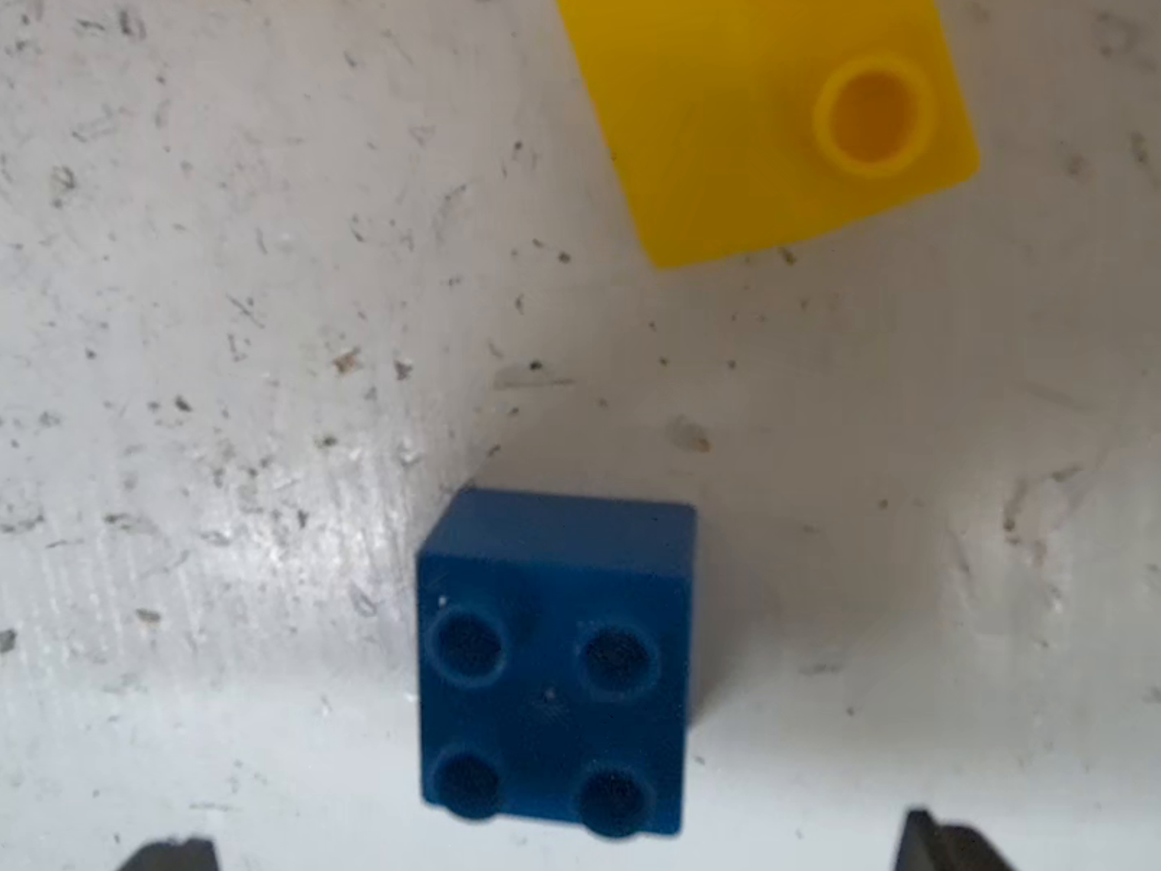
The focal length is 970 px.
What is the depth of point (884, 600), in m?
0.125
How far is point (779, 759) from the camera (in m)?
0.132
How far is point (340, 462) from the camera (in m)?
0.133
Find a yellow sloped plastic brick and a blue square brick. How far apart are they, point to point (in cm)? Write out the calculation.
Yellow sloped plastic brick: pixel (754, 26), depth ≈ 8.6 cm
Blue square brick: pixel (552, 579), depth ≈ 11.0 cm
Offset across the image ≈ 5.4 cm
Depth offset = 11.0 - 8.6 = 2.4 cm
Total distance = √(offset across the image² + depth offset²) = √(5.4² + 2.4²) = 5.9 cm
